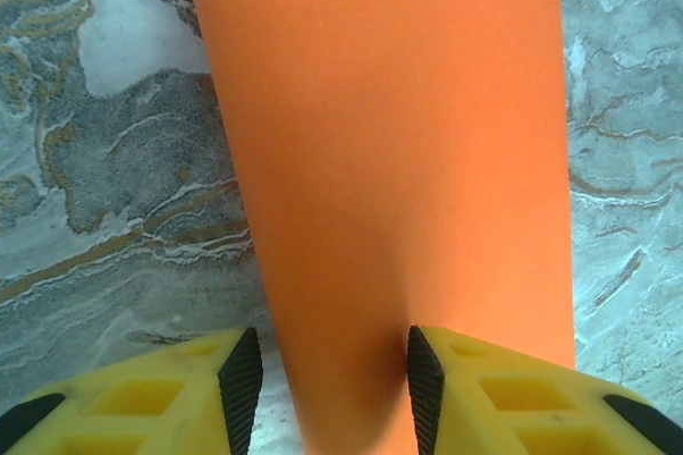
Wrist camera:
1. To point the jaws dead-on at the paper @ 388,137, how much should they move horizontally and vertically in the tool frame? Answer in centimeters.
1.1 centimeters to the right; 4.1 centimeters up.
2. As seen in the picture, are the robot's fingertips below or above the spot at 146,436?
Above.
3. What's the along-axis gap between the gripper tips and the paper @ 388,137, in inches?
0.7 inches.
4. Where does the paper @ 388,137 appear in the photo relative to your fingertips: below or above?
Above.
